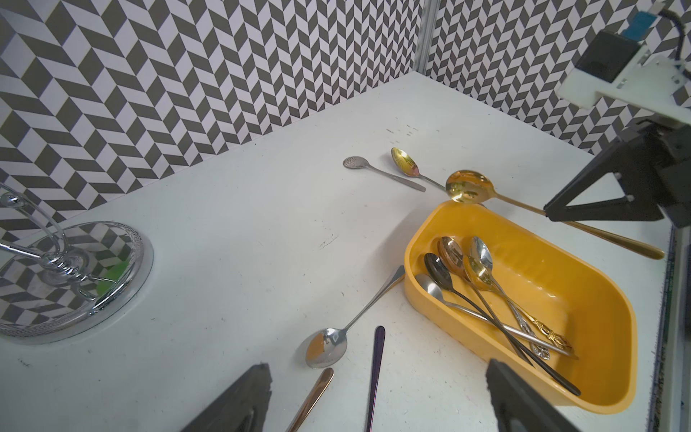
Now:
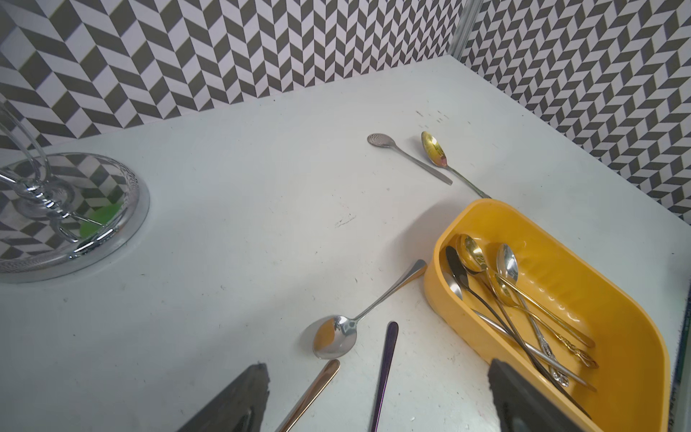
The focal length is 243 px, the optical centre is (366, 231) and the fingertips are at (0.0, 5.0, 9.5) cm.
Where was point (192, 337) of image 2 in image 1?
[199, 367]
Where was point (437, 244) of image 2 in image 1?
[407, 249]
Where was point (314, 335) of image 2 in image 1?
[307, 349]
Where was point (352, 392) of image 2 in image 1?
[347, 395]
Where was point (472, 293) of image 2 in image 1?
[450, 290]
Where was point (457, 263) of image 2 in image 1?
[433, 263]
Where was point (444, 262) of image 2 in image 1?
[421, 264]
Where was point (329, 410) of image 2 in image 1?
[327, 415]
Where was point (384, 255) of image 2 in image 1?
[366, 267]
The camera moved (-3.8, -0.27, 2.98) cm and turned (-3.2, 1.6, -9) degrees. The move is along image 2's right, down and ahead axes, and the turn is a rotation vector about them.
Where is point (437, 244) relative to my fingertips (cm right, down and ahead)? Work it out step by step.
In image 1: (407, 249)
Lens distortion: small
With the camera's turn undone = (407, 249) rotated by (3.2, -1.6, 9) degrees = (398, 241)
Parallax in x = 398 - 437 = -39 px
Pixels from centre = 398 - 366 = 32 px
Depth = (focal length × move right - pixels from centre × move ahead) / parallax = (243 × (-3.8) - 32 × 2.98) / (-39) = (-923.4 - 95.36) / (-39) = -1018.76 / (-39) = 26.1 cm
Right of the camera ≈ 7.6 cm
Down from the camera ≈ 1.2 cm
Offset = (right, down, depth) - fingertips = (7.6, 1.2, 26.1) - (0.0, 5.0, 9.5) = (7.6, -3.8, 16.6) cm
Would the fingertips close on that exact spot? no
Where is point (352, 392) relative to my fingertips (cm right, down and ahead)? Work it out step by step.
In image 1: (347, 395)
Lens distortion: small, but non-square pixels can throw off triangulation
Depth by eye ≈ 23.4 cm
Right of the camera ≈ -1.5 cm
Down from the camera ≈ 14.5 cm
Offset = (right, down, depth) - fingertips = (-1.5, 14.5, 23.4) - (0.0, 5.0, 9.5) = (-1.5, 9.5, 13.9) cm
Would the fingertips close on that exact spot? no
